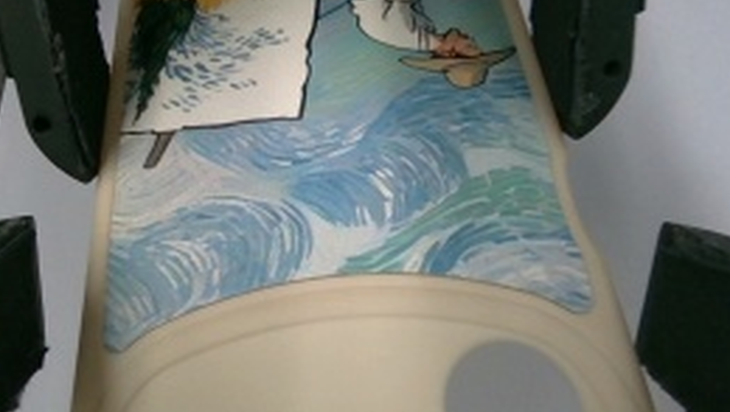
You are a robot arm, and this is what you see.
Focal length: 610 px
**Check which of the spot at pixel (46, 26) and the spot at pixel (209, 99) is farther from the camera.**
spot at pixel (209, 99)

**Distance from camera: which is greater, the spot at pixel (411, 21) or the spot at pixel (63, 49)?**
spot at pixel (411, 21)

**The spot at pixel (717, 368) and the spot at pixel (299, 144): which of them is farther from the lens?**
spot at pixel (299, 144)

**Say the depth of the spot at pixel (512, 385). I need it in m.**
0.101

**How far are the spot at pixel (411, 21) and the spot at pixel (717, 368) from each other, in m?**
0.083

